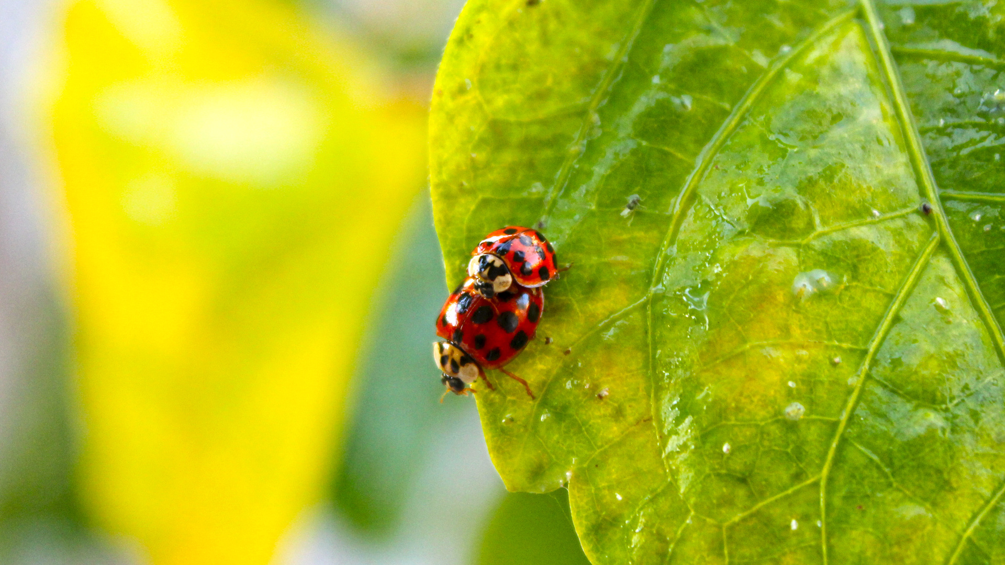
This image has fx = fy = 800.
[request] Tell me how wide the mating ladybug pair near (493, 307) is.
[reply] 0.5 centimeters
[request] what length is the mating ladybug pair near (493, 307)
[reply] 1.0 centimeters
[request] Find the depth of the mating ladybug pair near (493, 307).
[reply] 4.8 centimeters
